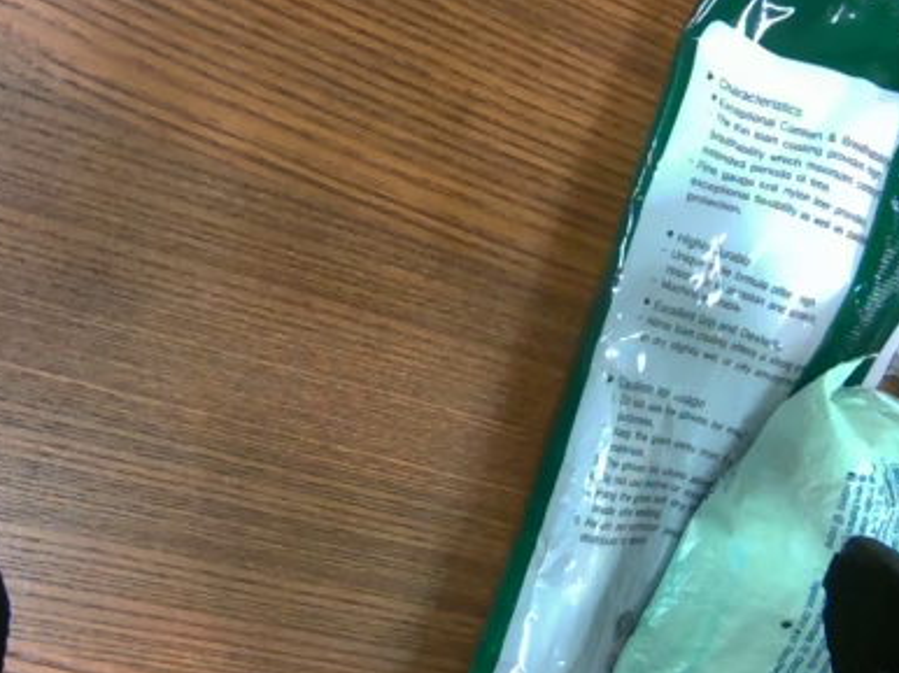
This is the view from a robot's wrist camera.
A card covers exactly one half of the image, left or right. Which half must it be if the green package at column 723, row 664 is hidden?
right
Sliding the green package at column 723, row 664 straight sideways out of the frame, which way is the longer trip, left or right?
left
